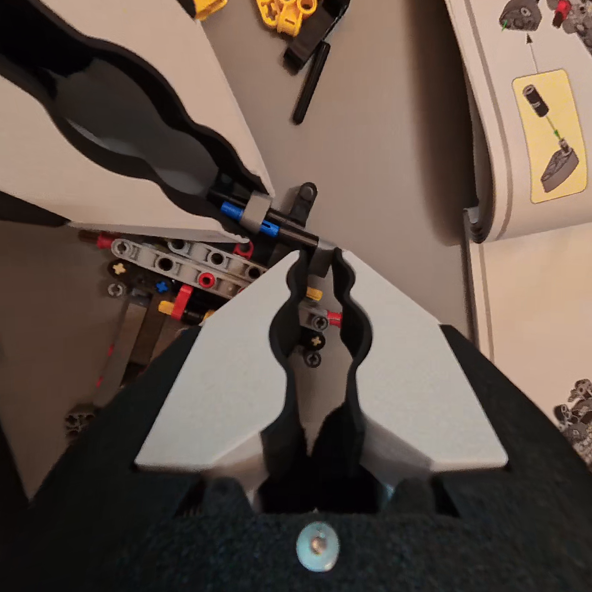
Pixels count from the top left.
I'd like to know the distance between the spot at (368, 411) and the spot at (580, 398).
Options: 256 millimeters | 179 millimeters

179 millimeters

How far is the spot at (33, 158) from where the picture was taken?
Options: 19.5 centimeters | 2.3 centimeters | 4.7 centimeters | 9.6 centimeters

9.6 centimeters

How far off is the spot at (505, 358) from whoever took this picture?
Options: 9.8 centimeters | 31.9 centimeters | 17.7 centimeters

17.7 centimeters

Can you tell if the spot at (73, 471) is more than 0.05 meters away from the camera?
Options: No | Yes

Yes

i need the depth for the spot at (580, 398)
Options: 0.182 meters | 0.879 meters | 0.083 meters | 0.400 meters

0.182 meters

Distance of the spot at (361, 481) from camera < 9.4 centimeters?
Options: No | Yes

No

